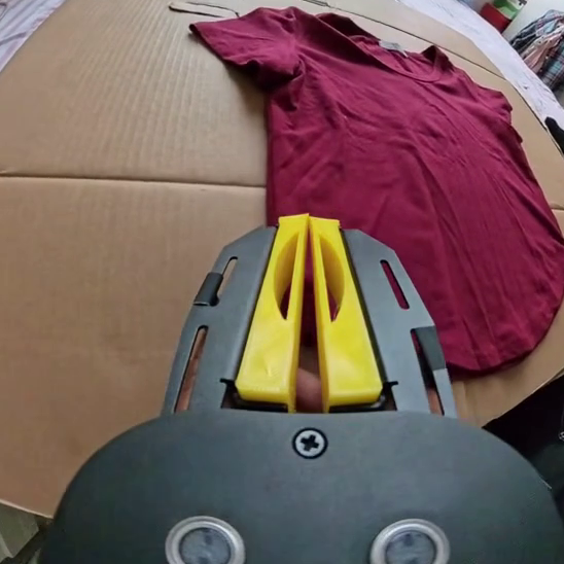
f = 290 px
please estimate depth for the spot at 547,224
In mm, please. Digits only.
444

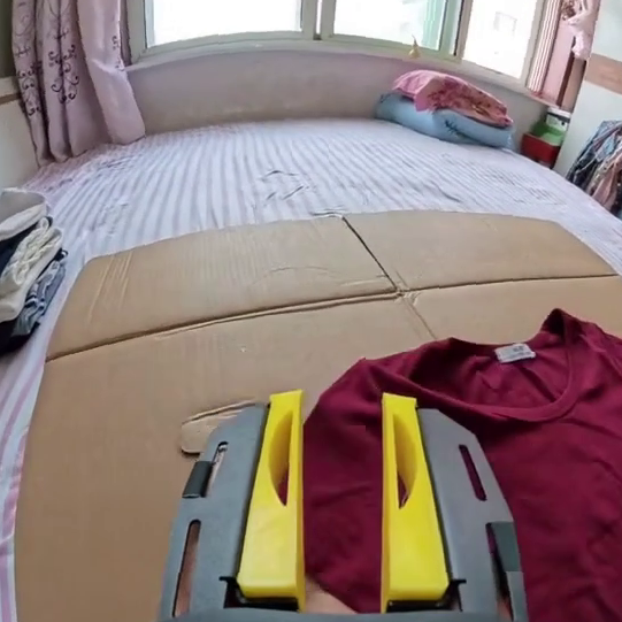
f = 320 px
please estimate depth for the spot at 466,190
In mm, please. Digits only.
1132

